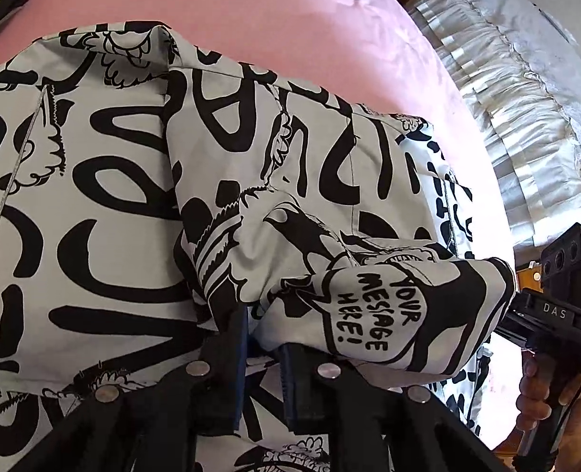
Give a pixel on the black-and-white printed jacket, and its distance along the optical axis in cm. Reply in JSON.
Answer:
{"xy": [78, 212], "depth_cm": 15.0}

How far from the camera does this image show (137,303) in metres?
0.16

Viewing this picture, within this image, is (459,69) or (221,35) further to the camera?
(459,69)

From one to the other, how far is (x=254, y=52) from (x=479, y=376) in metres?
0.53

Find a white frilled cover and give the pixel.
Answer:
[535,107]

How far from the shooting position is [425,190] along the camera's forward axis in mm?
348

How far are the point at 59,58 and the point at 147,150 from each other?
5.52 inches

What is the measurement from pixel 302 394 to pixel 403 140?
363 millimetres

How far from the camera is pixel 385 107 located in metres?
0.41

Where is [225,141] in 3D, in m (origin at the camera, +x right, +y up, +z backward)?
(-0.047, 0.071, -0.207)

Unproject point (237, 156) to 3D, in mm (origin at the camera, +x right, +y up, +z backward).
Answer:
(-38, 59, -208)

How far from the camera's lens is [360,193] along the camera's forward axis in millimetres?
285

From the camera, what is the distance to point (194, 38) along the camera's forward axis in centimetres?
26.6

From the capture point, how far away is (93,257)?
14.9 cm

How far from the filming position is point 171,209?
18.7cm

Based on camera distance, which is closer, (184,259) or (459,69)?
(184,259)

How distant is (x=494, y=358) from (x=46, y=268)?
24.53 inches

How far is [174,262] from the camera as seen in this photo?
0.18m

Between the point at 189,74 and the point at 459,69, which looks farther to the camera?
the point at 459,69
